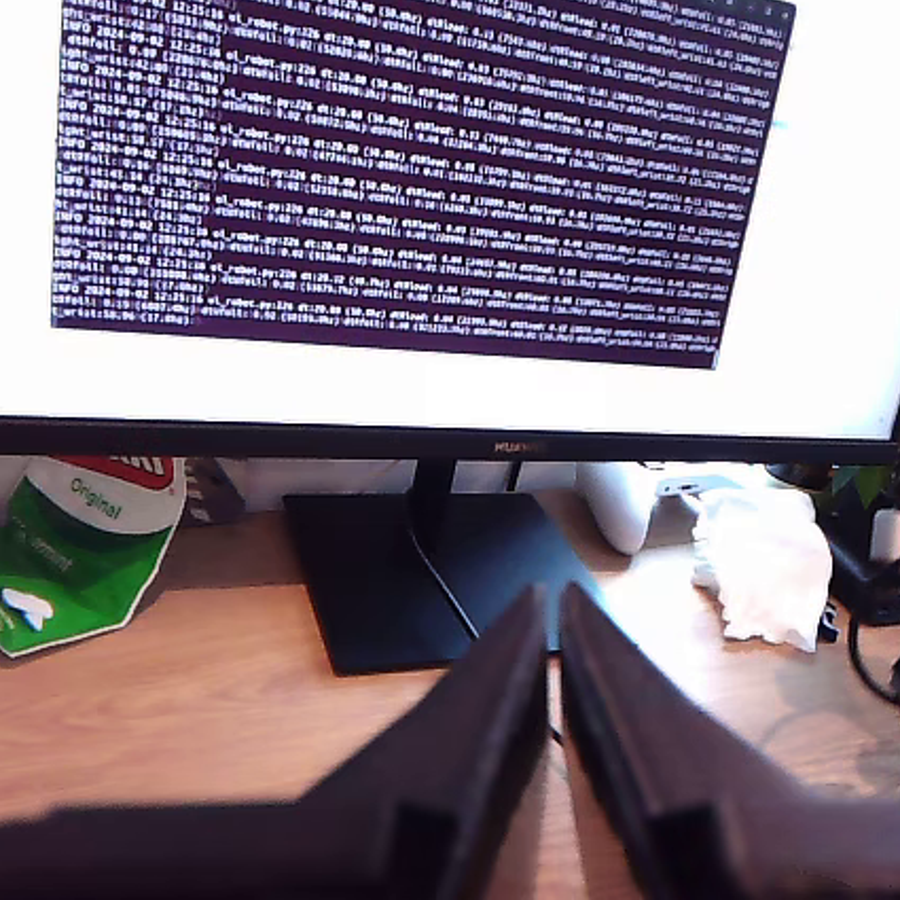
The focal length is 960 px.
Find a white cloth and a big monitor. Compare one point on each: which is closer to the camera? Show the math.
White cloth: pixel (761, 549), depth ≈ 64.9 cm
Big monitor: pixel (388, 170), depth ≈ 45.9 cm
Depths: 45.9 < 64.9
Answer: big monitor
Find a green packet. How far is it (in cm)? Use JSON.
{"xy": [68, 566], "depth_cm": 53.2}
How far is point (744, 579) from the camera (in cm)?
63.6
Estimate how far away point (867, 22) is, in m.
0.53
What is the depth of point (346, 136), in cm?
44.7
